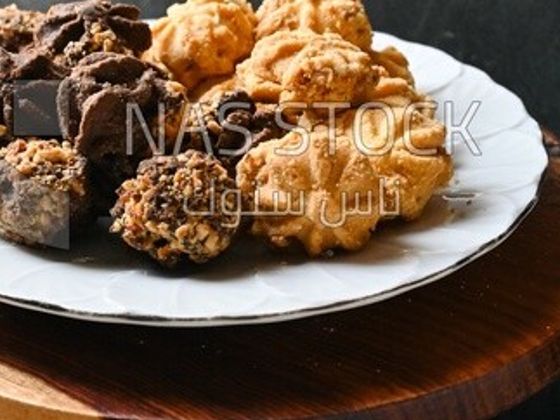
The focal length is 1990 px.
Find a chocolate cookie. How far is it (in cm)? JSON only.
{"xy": [118, 115], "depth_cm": 71.8}
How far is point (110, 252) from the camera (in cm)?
70.7
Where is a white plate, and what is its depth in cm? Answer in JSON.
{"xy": [245, 264], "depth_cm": 69.7}
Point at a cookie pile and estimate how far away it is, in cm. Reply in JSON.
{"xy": [198, 124], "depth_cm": 72.4}
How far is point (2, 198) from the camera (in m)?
0.702
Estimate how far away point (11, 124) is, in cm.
73.1
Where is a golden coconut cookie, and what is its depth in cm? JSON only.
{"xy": [314, 191], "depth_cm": 69.7}
